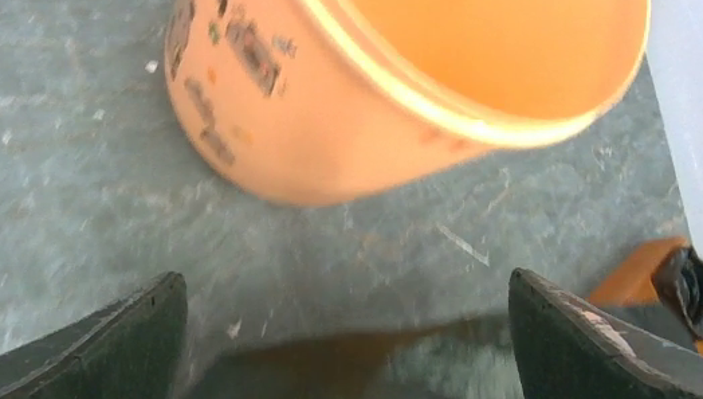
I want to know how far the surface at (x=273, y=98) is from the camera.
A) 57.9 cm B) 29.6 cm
B
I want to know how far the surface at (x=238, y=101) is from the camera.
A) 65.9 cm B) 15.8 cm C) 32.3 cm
C
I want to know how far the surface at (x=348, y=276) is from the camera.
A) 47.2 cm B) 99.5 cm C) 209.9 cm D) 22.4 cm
A
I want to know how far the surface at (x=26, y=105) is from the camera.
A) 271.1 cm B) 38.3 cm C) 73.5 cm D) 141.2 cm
B
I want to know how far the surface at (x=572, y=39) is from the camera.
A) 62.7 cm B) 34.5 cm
B
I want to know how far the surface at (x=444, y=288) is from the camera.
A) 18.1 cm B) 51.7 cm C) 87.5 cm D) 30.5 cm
B
